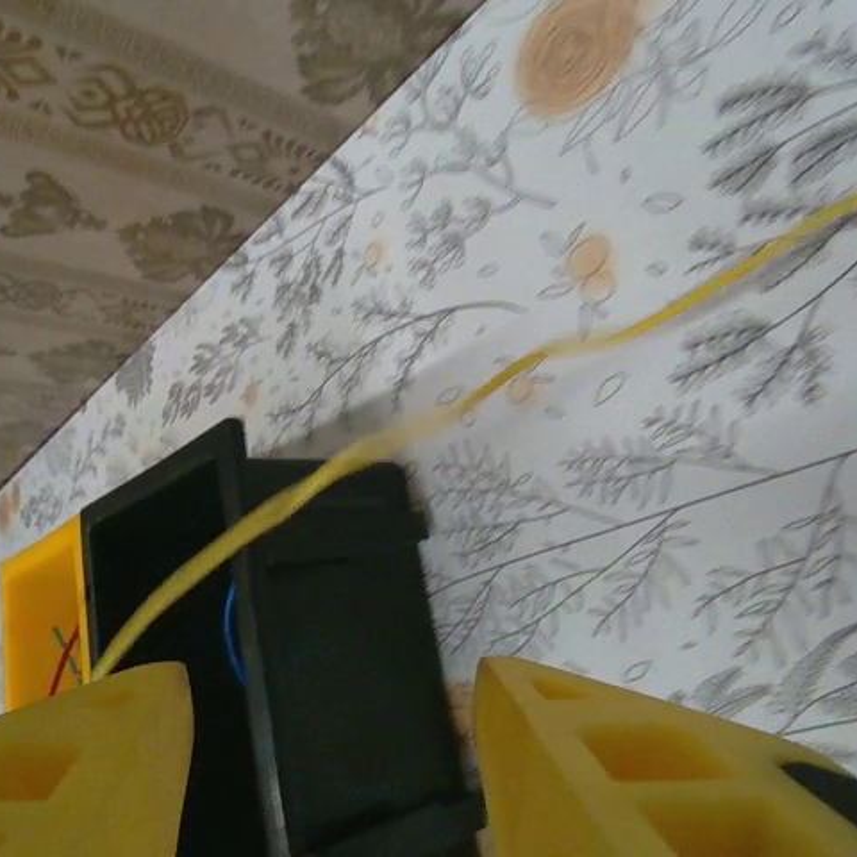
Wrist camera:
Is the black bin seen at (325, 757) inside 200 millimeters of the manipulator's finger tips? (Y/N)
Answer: Y
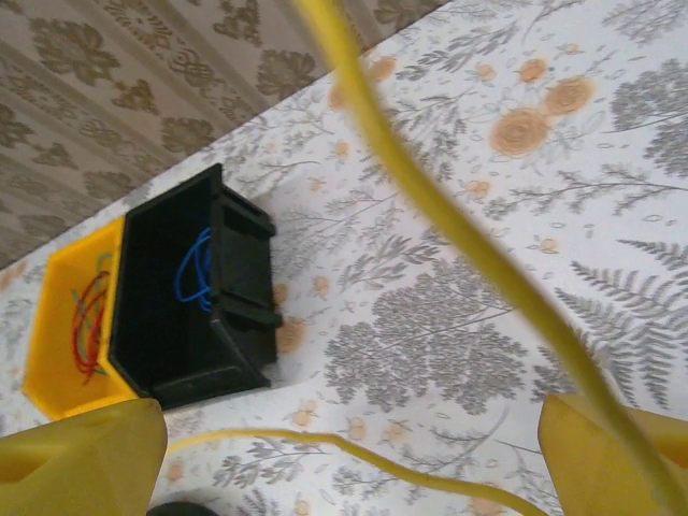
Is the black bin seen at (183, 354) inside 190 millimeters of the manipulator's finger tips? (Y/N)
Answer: N
